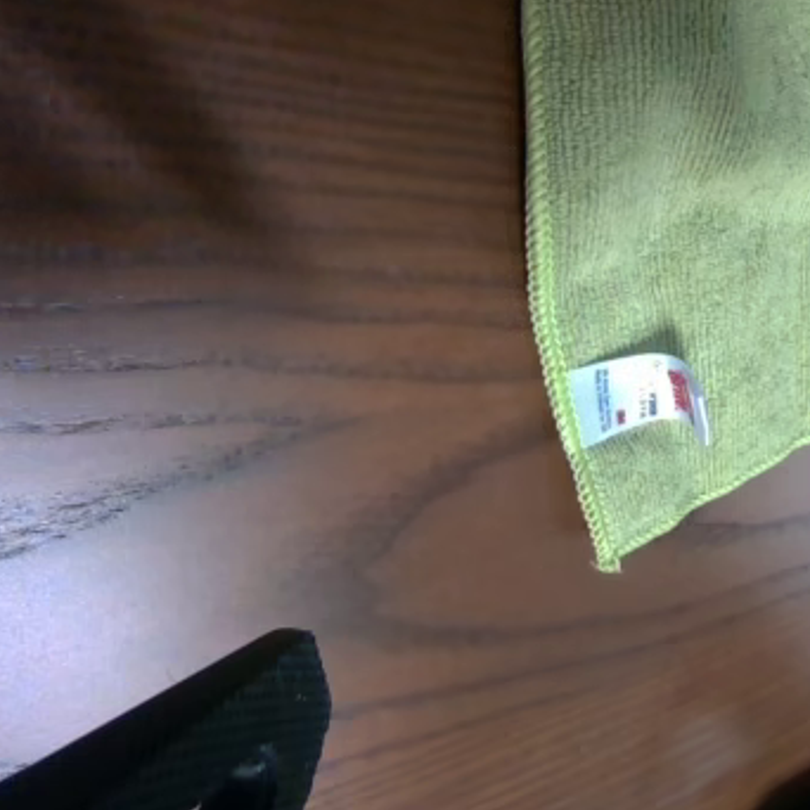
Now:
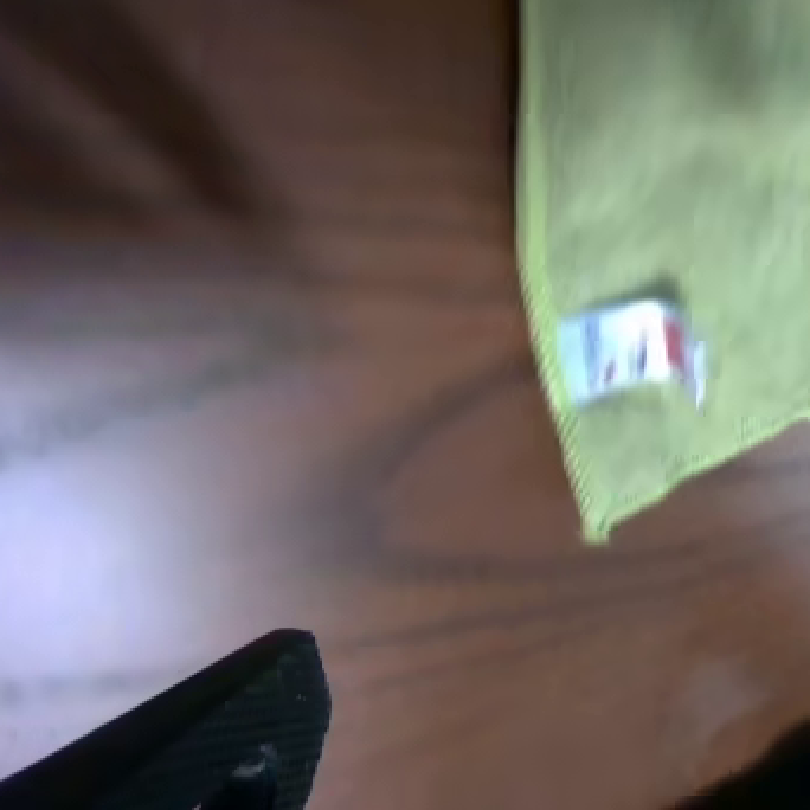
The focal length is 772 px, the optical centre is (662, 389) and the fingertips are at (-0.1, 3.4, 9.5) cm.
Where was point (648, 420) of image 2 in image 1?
[659, 458]
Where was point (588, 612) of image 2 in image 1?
[581, 672]
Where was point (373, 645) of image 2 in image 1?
[368, 713]
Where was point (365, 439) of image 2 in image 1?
[368, 512]
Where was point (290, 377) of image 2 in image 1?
[297, 458]
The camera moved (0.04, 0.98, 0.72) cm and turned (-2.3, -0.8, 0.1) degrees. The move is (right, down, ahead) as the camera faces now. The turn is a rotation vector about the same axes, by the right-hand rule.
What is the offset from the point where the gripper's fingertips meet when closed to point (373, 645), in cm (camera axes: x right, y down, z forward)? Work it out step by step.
Match in image 1: (368, 713)
Lens distortion: small
Without the rotation = (368, 713) rotated by (2.3, 0.8, -0.1) degrees = (385, 676)
Shift in y = 676 - 645 = 31 px
Pixels from centre = 676 - 389 = 287 px
Depth = (focal length · move down - pixels from centre · move ahead) / shift = (772 · 0.98 - 287 · 0.72) / 31 = (756.56 - 206.64) / 31 = 549.92 / 31 = 17.7 cm
Right of the camera = (x - centre x) · depth / focal length = (373 - 662) · 17.7 / 772 = -6.6 cm
Down from the camera = (y - centre y) · depth / focal length = (645 - 389) · 17.7 / 772 = 5.9 cm
Offset = (right, down, depth) - fingertips = (-6.6, 5.9, 17.7) - (-0.1, 3.4, 9.5) = (-6.5, 2.5, 8.2) cm
Would the fingertips close on that exact spot? no
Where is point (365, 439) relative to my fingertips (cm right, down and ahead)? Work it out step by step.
Match in image 1: (368, 512)
Lens distortion: small
Without the rotation = (368, 512) rotated by (2.3, 0.8, -0.1) degrees = (382, 480)
Shift in y = 480 - 439 = 41 px
Pixels from centre = 480 - 389 = 91 px
Depth = (focal length · move down - pixels from centre · move ahead) / shift = (772 · 0.98 - 91 · 0.72) / 41 = (756.56 - 65.52) / 41 = 691.04 / 41 = 16.9 cm
Right of the camera = (x - centre x) · depth / focal length = (365 - 662) · 16.9 / 772 = -6.5 cm
Down from the camera = (y - centre y) · depth / focal length = (439 - 389) · 16.9 / 772 = 1.1 cm
Offset = (right, down, depth) - fingertips = (-6.5, 1.1, 16.9) - (-0.1, 3.4, 9.5) = (-6.4, -2.3, 7.4) cm
Would the fingertips close on that exact spot? no
